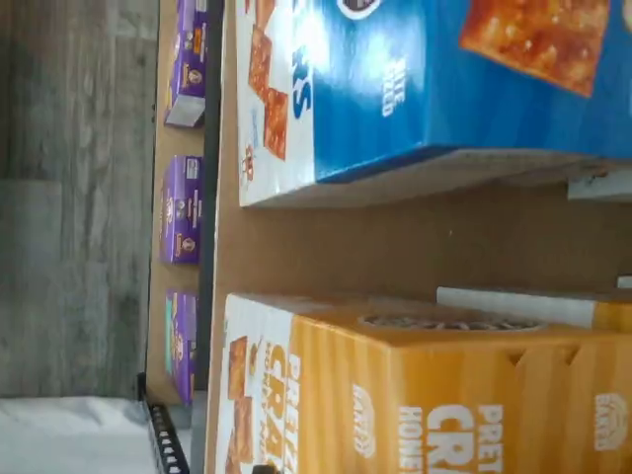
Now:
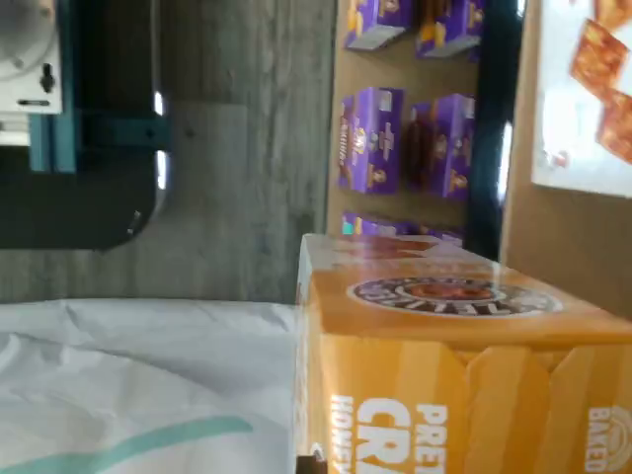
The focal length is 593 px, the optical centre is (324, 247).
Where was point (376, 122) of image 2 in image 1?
[183, 190]
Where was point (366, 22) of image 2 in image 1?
[173, 94]
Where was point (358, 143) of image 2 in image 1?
[169, 213]
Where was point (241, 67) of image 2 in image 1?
[55, 143]
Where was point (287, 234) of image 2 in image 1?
[108, 318]
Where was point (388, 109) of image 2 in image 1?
[195, 176]
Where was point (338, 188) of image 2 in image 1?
[161, 265]
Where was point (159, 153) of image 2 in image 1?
out of view
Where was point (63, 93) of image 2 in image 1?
out of view
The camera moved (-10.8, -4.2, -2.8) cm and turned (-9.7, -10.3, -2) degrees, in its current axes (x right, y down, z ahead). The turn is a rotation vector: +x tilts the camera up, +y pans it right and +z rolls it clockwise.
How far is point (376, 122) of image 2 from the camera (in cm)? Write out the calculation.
Same point in image 1: (183, 190)
Lens distortion: small
With the camera's turn undone = (183, 190) rotated by (9.7, 10.3, 2) degrees = (294, 86)
Parallax in x = 294 - 376 = -82 px
Pixels from centre = 294 - 324 = -30 px
Depth = (focal length × move right - pixels from centre × move ahead) / parallax = (593 × (-10.8) - (-30) × (-2.8)) / (-82) = (-6404.4 - 84) / (-82) = -6488.4 / (-82) = 79.1 cm
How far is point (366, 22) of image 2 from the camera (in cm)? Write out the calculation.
Same point in image 1: (173, 94)
Lens distortion: small
With the camera's turn undone = (173, 94) rotated by (9.7, 10.3, 2) degrees = (285, -17)
Parallax in x = 285 - 366 = -81 px
Pixels from centre = 285 - 324 = -39 px
Depth = (focal length × move right - pixels from centre × move ahead) / parallax = (593 × (-10.8) - (-39) × (-2.8)) / (-81) = (-6404.4 - 109.2) / (-81) = -6513.6 / (-81) = 80.4 cm
